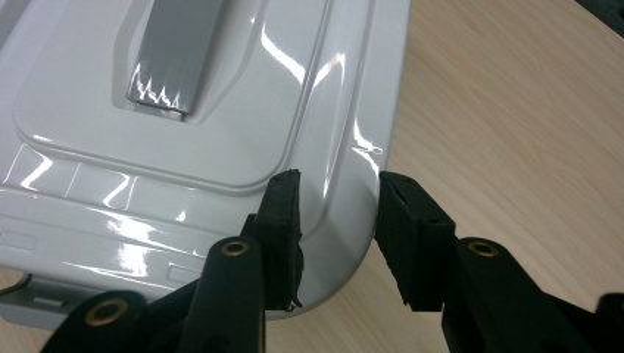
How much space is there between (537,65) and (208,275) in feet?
1.176

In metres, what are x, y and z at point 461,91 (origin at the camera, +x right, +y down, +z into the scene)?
(0.135, -0.076, 0.286)

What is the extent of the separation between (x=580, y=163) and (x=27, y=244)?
370mm

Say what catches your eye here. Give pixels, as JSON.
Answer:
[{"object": "flat grey handle", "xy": [172, 59]}]

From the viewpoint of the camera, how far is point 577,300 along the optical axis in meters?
0.237

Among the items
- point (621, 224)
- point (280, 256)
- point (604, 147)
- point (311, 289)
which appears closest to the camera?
point (280, 256)

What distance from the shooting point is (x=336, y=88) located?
141mm

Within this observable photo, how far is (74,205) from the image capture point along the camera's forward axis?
0.425ft

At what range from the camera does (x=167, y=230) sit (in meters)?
0.124

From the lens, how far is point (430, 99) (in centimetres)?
28.2

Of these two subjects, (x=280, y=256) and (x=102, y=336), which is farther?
(x=280, y=256)

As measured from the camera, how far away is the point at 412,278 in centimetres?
7.7

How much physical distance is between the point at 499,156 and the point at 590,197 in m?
0.081

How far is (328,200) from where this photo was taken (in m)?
0.111

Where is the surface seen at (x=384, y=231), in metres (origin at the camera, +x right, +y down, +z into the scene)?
(0.022, 0.016, 0.095)

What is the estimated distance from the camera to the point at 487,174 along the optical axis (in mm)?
263

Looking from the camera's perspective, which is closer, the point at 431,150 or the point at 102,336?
the point at 102,336

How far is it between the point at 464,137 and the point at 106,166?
259 mm
